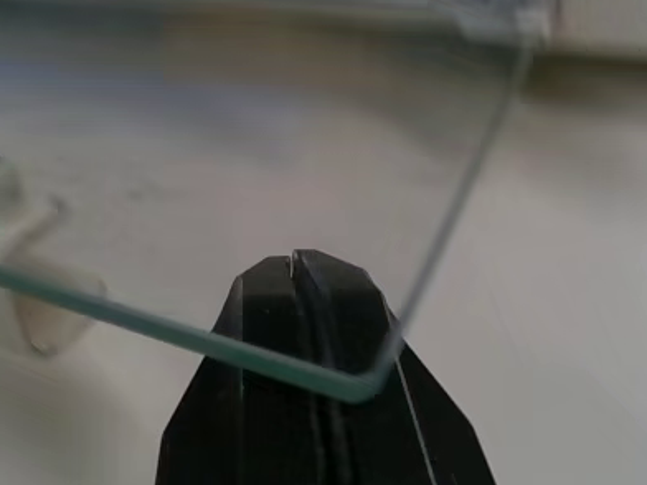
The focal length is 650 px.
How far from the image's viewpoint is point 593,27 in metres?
0.17

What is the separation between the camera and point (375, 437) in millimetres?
63

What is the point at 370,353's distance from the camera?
70mm

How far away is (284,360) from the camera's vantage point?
0.07 metres

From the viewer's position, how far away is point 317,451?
61 mm

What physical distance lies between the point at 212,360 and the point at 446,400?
25 millimetres

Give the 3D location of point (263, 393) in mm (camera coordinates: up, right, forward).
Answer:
(-15, -6, 65)

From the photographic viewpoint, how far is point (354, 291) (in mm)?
77

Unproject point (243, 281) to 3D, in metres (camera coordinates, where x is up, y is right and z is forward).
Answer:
(-0.005, -0.010, 0.081)

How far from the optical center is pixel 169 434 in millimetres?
64

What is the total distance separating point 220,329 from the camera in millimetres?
73

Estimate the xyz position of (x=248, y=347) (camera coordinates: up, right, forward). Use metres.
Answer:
(-0.011, -0.008, 0.069)

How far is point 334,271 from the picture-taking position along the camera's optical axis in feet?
0.27
